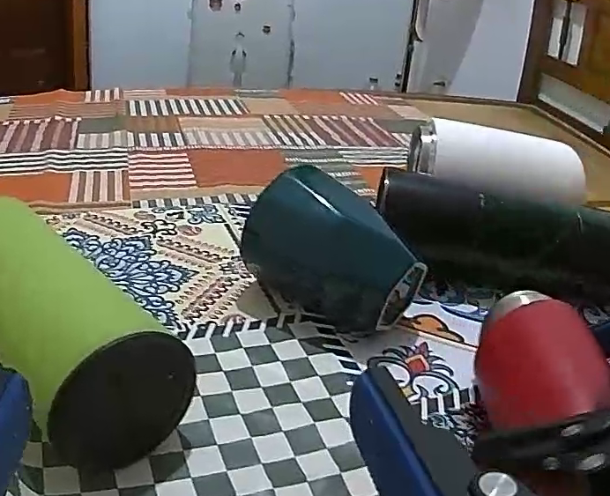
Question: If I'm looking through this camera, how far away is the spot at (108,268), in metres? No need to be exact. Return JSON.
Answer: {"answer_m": 0.32}

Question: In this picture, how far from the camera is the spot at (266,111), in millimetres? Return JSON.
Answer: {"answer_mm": 1258}

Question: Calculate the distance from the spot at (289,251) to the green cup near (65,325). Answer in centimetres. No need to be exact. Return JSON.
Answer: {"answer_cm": 13}

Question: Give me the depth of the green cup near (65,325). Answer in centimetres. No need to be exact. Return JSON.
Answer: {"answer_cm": 18}

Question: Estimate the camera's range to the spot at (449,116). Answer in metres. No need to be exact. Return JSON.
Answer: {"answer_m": 1.46}

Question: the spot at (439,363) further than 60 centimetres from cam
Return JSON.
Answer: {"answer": false}

